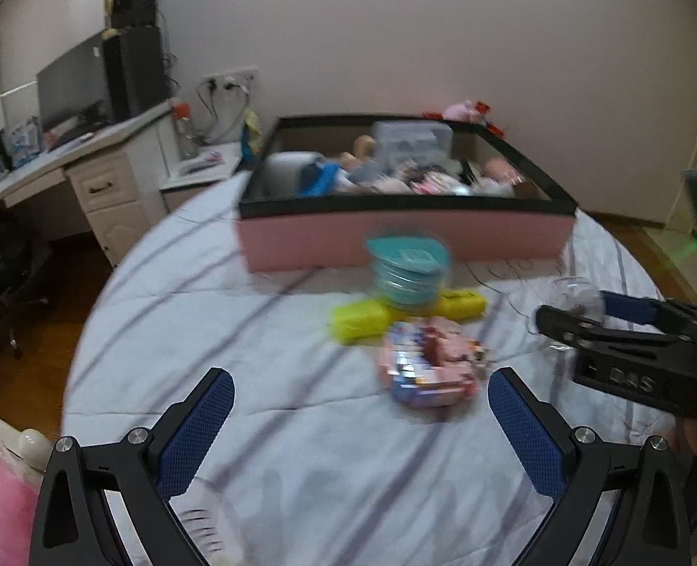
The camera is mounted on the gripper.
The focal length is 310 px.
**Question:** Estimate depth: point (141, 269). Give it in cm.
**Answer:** Maybe 22.5cm.

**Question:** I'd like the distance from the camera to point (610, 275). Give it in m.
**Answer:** That's 0.219m.

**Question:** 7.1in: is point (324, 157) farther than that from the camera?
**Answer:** yes

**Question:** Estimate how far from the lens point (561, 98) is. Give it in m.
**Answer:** I'd say 1.132m.

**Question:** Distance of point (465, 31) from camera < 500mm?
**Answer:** no

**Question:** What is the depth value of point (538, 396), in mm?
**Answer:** The camera is 147mm from point (538, 396).

